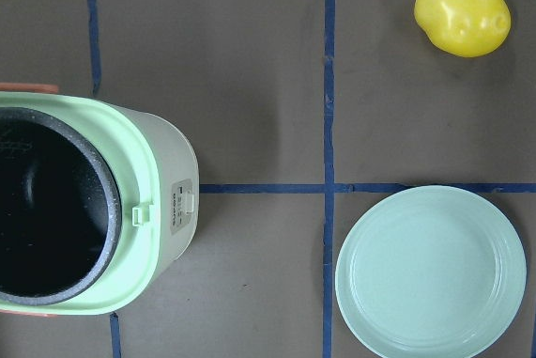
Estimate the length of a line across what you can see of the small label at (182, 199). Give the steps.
True size ≈ 4.1 cm
Opposite edges: (181, 228), (183, 181)
Apparent size = √((183 − 181)² + (228 − 181)²) = 47 px
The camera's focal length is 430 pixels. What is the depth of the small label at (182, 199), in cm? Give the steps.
Distance from the camera = focal length × true size ÷ apparent size = 430 × 4.1 ÷ 47 = 37.5 cm
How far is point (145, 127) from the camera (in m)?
0.33
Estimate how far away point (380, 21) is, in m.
0.43
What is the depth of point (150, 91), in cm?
45.5
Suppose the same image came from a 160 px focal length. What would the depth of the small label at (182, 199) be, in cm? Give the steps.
Distance from the camera = focal length × true size ÷ apparent size = 160 × 4.1 ÷ 47 = 14.0 cm
